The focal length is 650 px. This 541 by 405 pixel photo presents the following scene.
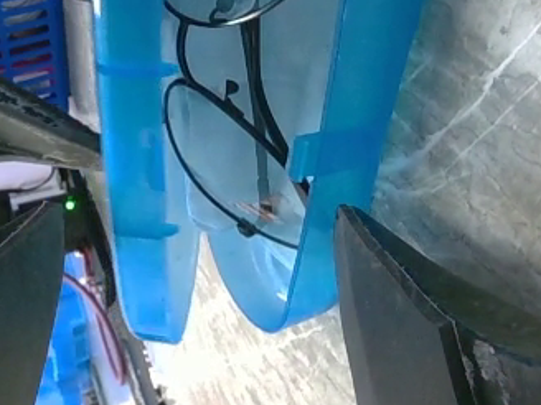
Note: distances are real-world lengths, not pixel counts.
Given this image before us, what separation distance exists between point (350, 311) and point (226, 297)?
0.551ft

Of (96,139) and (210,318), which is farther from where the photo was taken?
(210,318)

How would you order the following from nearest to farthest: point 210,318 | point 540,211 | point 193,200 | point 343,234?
point 540,211, point 343,234, point 193,200, point 210,318

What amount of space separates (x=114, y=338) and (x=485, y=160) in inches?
22.37

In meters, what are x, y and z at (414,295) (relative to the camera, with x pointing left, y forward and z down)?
(-0.020, 0.093, 0.013)

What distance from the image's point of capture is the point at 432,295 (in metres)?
0.093

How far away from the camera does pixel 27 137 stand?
153mm

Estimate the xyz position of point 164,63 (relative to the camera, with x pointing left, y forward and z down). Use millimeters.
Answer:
(21, 123, -27)

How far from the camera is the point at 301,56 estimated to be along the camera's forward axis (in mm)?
128

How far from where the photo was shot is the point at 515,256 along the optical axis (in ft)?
0.411

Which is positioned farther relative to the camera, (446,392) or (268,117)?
(268,117)

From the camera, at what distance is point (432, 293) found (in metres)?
0.094

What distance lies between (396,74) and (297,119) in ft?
0.073

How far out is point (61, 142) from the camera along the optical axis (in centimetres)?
15.2

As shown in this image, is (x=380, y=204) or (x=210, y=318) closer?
(x=380, y=204)

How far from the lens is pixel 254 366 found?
285mm

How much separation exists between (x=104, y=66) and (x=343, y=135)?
0.050m

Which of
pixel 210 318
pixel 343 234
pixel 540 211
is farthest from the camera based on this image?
pixel 210 318

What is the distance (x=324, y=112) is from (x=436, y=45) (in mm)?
27

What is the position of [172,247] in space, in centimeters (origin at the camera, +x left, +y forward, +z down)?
(2.4, 15.6, 1.1)

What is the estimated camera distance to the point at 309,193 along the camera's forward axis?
5.58 inches

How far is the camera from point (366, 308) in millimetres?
118

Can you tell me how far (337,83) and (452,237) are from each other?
43mm
